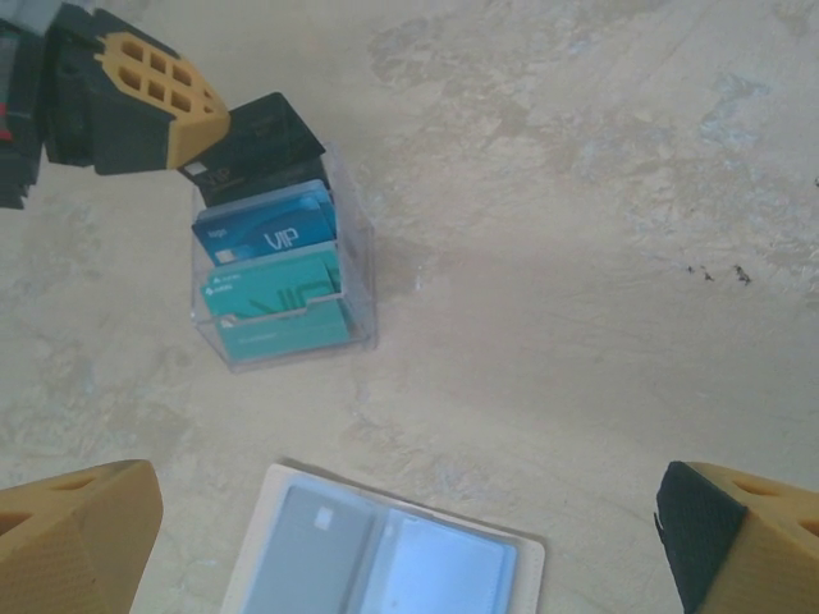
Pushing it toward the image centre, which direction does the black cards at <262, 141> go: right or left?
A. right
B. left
A
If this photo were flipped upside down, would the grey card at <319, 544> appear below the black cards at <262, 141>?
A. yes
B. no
B
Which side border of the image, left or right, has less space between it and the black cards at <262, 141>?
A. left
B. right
A
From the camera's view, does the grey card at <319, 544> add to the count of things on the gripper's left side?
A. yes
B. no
A
